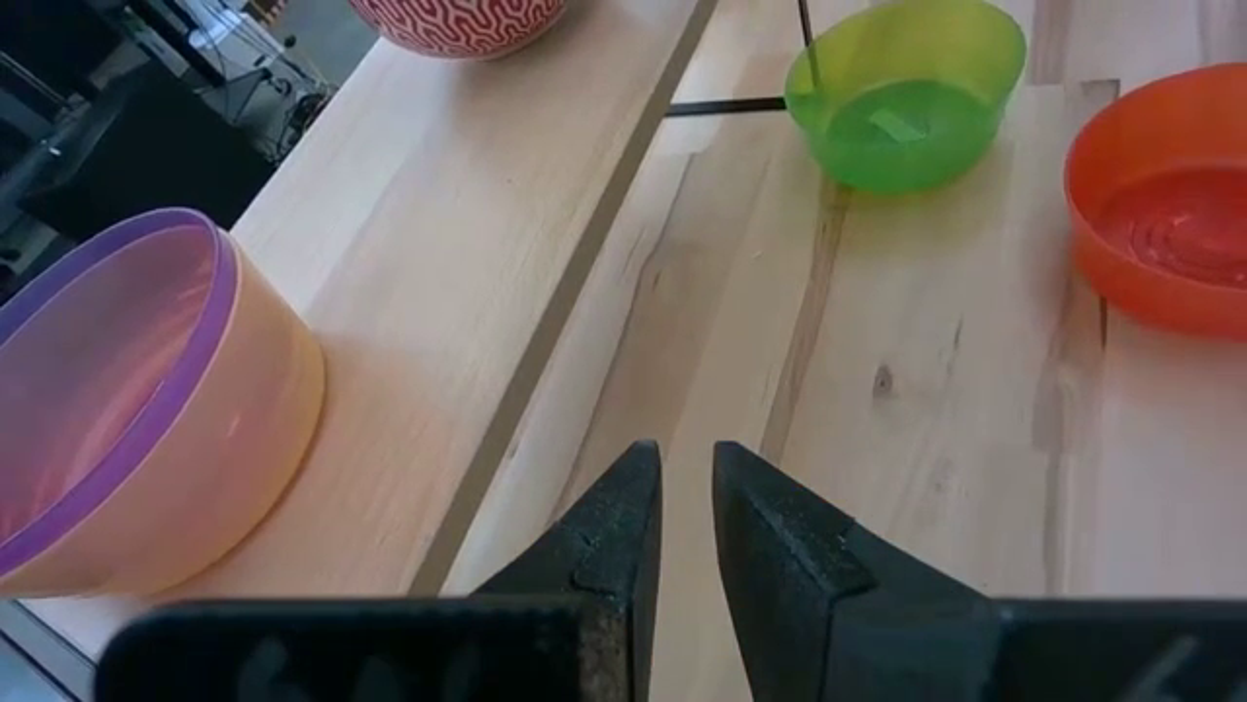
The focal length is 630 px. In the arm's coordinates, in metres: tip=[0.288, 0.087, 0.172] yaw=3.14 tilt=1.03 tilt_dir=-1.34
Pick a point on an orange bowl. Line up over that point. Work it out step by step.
Orange bowl: at (1158, 153)
Where the gripper would land: (820, 662)
Error right in the picture ≈ 0.190 m
Error up in the picture ≈ 0.194 m
Picture right, in the arm's axes = (cos(yaw), sin(yaw)) = (cos(3.14), sin(3.14)) = (-1.000, 0.002)
Picture up, in the arm's axes = (-sin(yaw), cos(yaw)) = (-0.002, -1.000)
Move = error right · picture right + error up · picture up = 0.190 · (-1.000, 0.002) + 0.194 · (-0.002, -1.000) = (-0.190, -0.194) m
New position = tip + move = (0.288, 0.087) + (-0.190, -0.194) = (0.098, -0.107) m
Distance to move = √((-0.190)² + (-0.194)²) = 0.272 m
Lined up before moving (within 0.02 m)? 0.272 ≥ 0.02, so no
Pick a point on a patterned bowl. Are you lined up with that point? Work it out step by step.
Patterned bowl: at (482, 38)
Where the gripper would land: (820, 662)
Error right in the picture ≈ -0.074 m
Error up in the picture ≈ 0.202 m
Picture right, in the arm's axes = (cos(yaw), sin(yaw)) = (cos(3.14), sin(3.14)) = (-1.000, 0.002)
Picture up, in the arm's axes = (-sin(yaw), cos(yaw)) = (-0.002, -1.000)
Move = error right · picture right + error up · picture up = -0.074 · (-1.000, 0.002) + 0.202 · (-0.002, -1.000) = (0.074, -0.202) m
New position = tip + move = (0.288, 0.087) + (0.074, -0.202) = (0.362, -0.115) m
Distance to move = √(0.074² + (-0.202)²) = 0.215 m
Lined up (within 0.02 m)? 0.215 ≥ 0.02, so no
